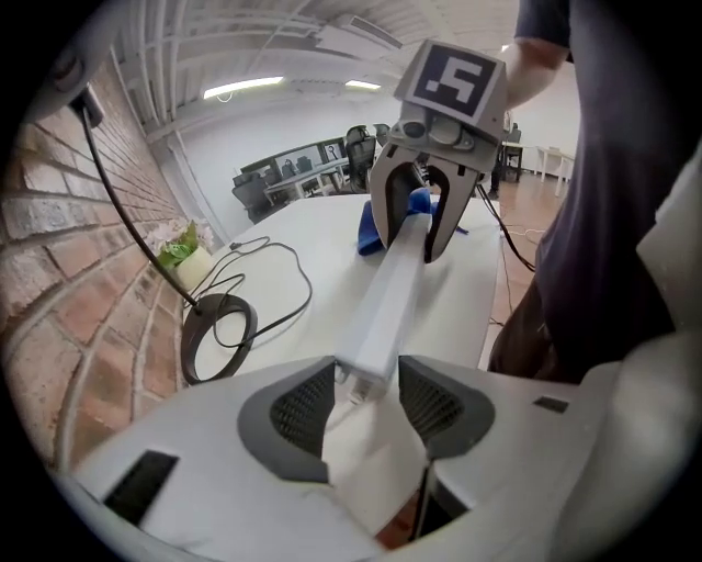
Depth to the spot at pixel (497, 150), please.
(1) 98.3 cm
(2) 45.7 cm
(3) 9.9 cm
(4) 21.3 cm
3
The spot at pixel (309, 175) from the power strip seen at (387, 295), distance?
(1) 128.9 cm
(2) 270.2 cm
2
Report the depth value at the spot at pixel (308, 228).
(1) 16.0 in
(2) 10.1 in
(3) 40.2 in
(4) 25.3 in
1
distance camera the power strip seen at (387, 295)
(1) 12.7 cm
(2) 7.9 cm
1
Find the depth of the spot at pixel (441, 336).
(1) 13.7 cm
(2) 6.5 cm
1
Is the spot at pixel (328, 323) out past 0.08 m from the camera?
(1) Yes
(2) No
1
